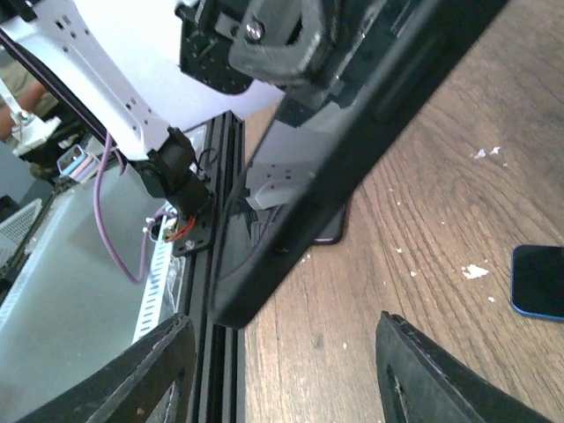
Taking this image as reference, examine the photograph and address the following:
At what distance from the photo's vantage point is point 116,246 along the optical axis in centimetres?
63.3

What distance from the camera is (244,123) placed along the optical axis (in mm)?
727

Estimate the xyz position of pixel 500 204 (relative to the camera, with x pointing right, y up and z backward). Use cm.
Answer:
(23.7, 0.8, -36.7)

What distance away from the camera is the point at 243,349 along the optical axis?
389 millimetres

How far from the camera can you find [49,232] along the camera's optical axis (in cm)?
79.8

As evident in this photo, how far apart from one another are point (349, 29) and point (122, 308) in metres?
0.532

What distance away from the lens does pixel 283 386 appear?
342mm

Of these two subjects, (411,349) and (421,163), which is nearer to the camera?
(411,349)

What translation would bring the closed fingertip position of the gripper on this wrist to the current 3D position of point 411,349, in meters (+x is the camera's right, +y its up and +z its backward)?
(0.029, 0.003, 0.017)

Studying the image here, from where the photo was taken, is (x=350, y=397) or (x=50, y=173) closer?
(x=350, y=397)

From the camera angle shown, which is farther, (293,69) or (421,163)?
(421,163)

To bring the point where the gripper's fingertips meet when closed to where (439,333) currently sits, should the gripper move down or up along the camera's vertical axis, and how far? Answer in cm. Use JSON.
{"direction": "down", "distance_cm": 7.7}

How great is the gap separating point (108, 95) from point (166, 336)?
40.2cm

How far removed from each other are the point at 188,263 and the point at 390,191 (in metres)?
0.310

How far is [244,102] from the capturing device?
0.793 m

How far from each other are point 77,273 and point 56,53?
410 millimetres

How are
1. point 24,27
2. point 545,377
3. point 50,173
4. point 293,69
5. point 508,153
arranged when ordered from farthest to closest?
1. point 50,173
2. point 508,153
3. point 24,27
4. point 545,377
5. point 293,69

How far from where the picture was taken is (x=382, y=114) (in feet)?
0.213

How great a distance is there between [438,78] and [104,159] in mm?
483

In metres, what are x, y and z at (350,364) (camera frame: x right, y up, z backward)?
(0.067, -0.147, -0.328)

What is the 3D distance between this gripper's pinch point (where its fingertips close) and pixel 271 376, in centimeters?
29.2

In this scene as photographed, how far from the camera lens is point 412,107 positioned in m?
0.064

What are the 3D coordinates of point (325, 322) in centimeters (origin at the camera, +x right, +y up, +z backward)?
(4.8, -11.9, -36.6)

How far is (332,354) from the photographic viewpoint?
1.119 ft

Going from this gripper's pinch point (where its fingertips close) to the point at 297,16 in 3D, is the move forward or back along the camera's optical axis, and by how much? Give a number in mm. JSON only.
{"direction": "forward", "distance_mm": 37}

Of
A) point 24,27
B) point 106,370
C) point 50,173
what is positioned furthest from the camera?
point 50,173

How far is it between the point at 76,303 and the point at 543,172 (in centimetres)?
69.2
